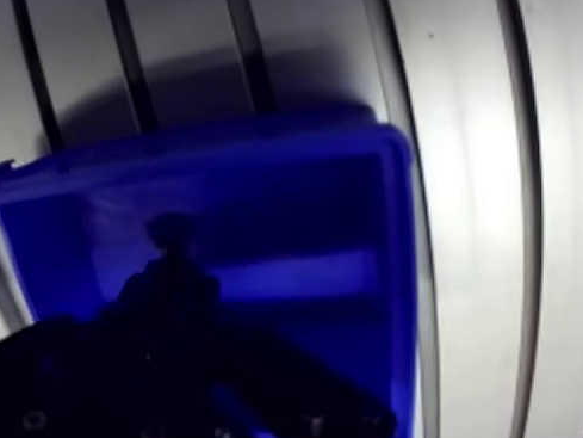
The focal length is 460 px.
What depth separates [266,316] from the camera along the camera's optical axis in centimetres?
20.1

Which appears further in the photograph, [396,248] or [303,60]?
[303,60]

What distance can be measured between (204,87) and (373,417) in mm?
134

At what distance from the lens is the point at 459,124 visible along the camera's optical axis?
0.532 ft

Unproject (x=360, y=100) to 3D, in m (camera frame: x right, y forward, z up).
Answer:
(0.026, 0.166, 0.044)

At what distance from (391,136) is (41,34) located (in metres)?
0.166

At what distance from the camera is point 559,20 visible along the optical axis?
0.141m

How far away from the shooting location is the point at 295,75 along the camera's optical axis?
0.165 meters

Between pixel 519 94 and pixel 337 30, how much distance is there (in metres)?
0.076

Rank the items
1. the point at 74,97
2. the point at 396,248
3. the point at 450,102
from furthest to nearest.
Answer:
the point at 74,97 > the point at 450,102 > the point at 396,248

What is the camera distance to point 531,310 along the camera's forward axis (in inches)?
7.61

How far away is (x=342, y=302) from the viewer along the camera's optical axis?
19.3 cm

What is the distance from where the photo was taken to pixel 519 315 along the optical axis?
18.6 centimetres

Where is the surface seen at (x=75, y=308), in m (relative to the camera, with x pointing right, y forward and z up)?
(-0.103, 0.199, -0.043)

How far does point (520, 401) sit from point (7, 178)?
0.260 m

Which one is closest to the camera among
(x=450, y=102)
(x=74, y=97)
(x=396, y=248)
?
(x=396, y=248)

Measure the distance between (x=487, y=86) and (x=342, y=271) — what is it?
0.310ft

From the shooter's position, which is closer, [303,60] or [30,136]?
[303,60]

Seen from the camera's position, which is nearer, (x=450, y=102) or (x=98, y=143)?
(x=450, y=102)

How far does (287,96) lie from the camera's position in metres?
0.169

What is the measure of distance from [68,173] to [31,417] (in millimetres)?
66

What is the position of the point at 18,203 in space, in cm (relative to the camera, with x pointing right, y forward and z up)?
(-11.7, 17.1, 0.7)

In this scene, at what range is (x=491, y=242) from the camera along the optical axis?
0.578ft
